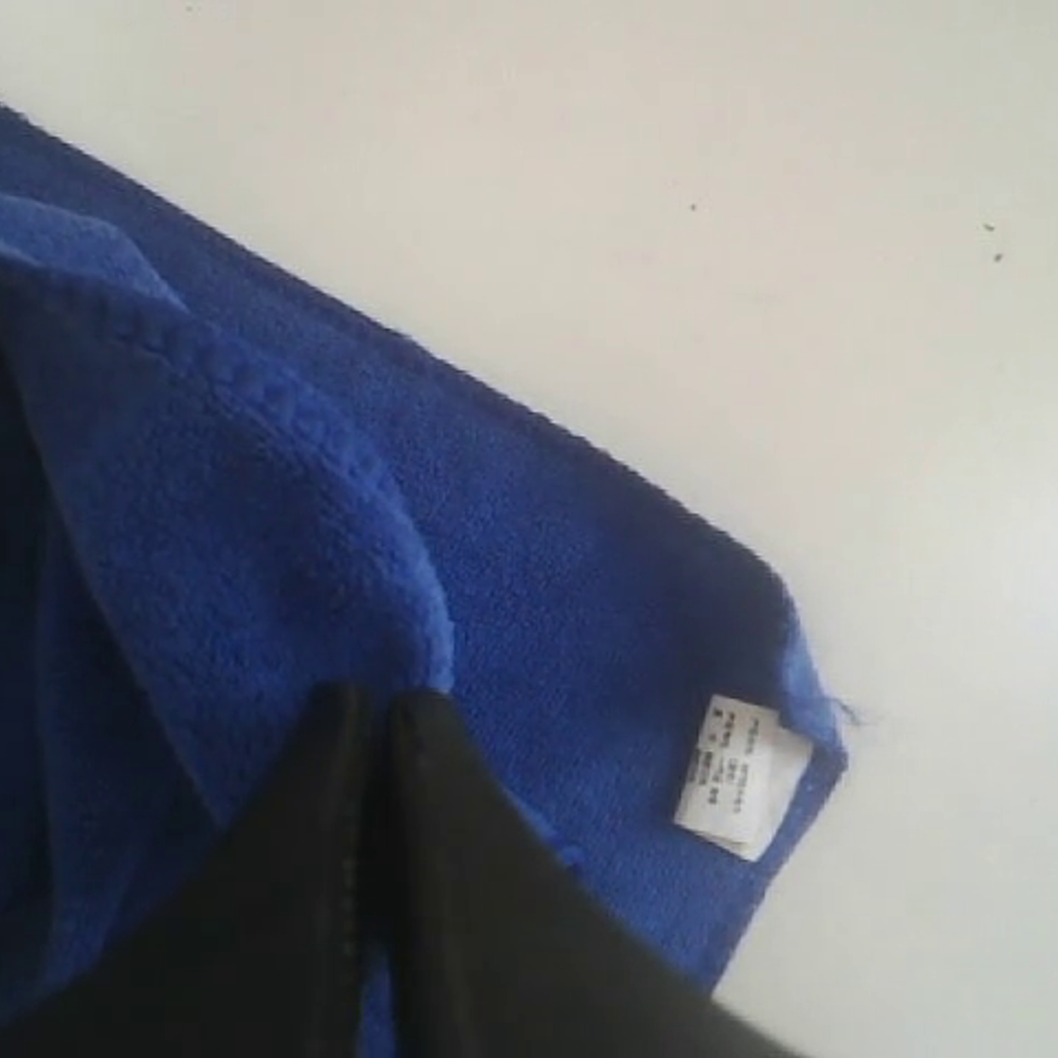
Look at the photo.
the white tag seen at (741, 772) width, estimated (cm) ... 2
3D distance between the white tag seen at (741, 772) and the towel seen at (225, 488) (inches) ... 5
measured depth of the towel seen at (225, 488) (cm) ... 13
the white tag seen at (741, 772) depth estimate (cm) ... 21
